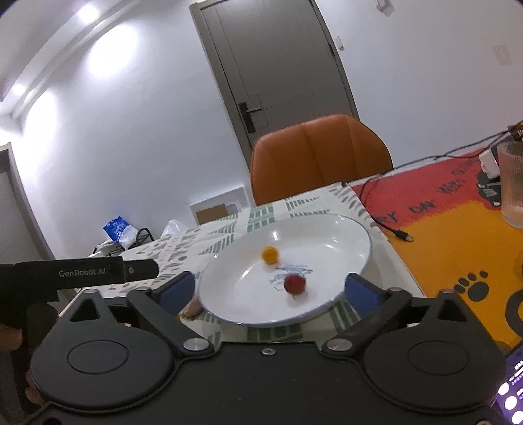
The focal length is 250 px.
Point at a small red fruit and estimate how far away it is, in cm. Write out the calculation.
Location: (295, 284)
Edge pixels: (283, 285), (306, 285)
Apparent size = 306 − 283 = 23 px
True size ≈ 2.4 cm
Distance = focal length × true size / apparent size = 250 × 2.4 / 23 = 26.1 cm
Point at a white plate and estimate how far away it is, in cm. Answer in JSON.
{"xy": [339, 229], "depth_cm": 30.7}
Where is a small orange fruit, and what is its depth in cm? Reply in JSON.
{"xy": [270, 254], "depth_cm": 31.9}
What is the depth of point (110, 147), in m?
1.69
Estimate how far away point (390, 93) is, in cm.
102.9
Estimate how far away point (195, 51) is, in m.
1.44
